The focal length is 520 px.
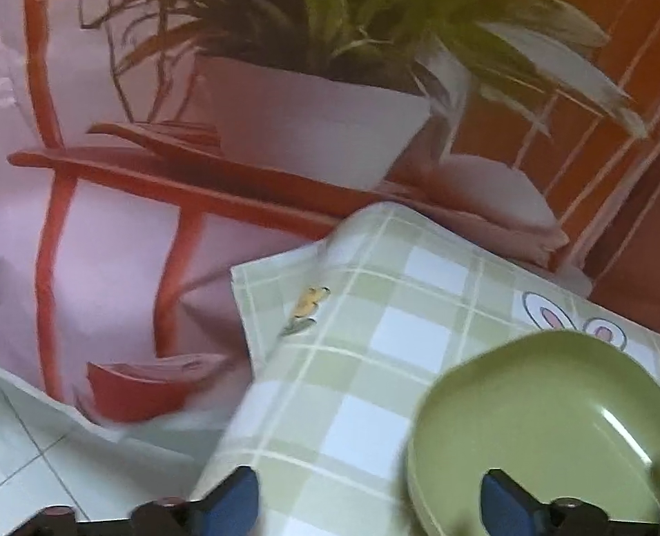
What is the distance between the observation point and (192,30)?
271mm

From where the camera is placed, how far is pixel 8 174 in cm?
37.1

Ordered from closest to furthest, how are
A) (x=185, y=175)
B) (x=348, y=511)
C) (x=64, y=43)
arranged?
(x=348, y=511) < (x=64, y=43) < (x=185, y=175)

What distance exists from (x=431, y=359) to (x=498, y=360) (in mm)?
44

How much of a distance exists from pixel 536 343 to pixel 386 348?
69 mm

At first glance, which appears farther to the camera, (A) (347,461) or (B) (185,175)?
(B) (185,175)

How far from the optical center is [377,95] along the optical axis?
0.908ft

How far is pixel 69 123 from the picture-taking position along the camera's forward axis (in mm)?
334

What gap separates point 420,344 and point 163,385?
24.3 cm

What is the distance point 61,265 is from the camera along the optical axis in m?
0.39

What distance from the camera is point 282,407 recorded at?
19.8 cm

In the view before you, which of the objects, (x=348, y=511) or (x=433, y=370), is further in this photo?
(x=433, y=370)

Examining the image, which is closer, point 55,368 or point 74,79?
point 74,79

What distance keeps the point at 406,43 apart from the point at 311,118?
0.08m

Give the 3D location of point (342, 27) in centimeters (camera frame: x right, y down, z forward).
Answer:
(0.5, -13.0, 25.3)

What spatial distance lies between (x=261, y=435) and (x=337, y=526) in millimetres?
46

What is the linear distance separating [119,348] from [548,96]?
0.36 metres

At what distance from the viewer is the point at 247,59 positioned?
281 mm

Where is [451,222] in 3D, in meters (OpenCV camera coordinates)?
(0.076, -0.030, 0.318)

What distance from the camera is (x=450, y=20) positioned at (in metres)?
0.23

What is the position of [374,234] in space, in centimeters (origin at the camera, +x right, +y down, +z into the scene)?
(2.6, -2.0, 30.3)

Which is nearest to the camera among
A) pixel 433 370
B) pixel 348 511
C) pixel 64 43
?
pixel 348 511

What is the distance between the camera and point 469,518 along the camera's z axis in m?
0.16
